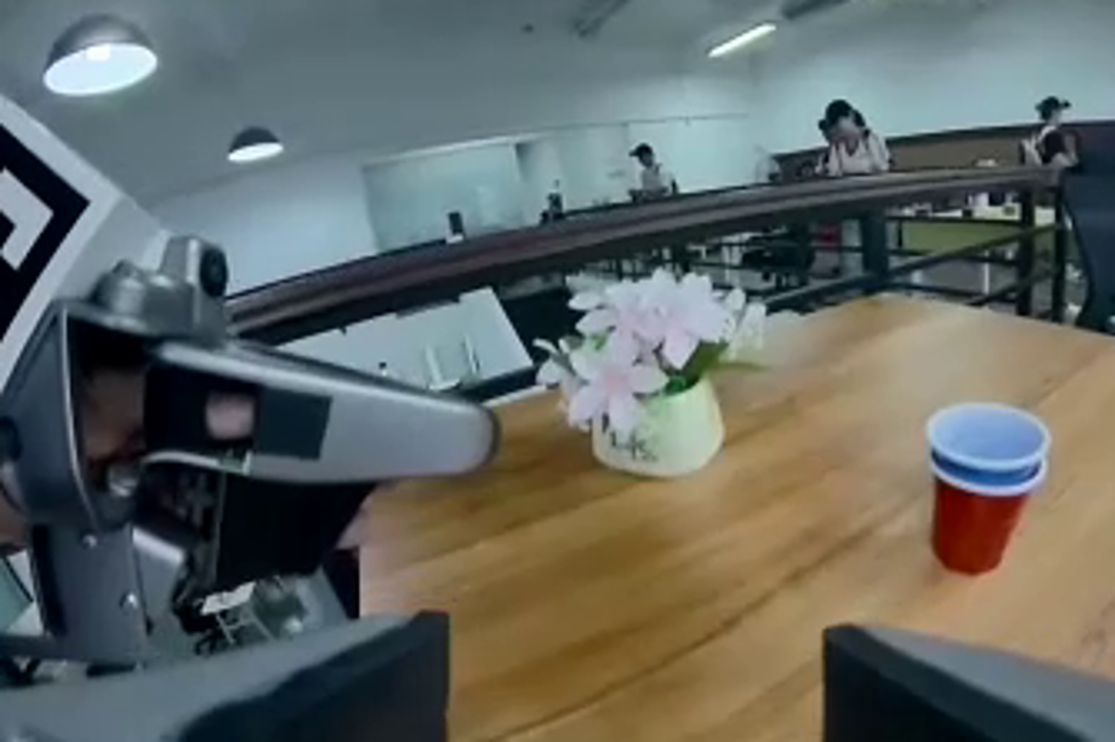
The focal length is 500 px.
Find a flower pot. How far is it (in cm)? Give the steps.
Location: (673, 440)
Opposite edges: (596, 458), (720, 419)
Apparent size = sqrt((720 - 596)^2 + (458 - 419)^2) = 130 px
Physical size ≈ 12.4 cm
Depth = focal length * physical size / apparent size = 500 * 12.4 / 130 = 47.7 cm
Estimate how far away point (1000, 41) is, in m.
3.88
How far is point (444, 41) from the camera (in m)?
4.74
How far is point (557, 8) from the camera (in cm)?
475.7
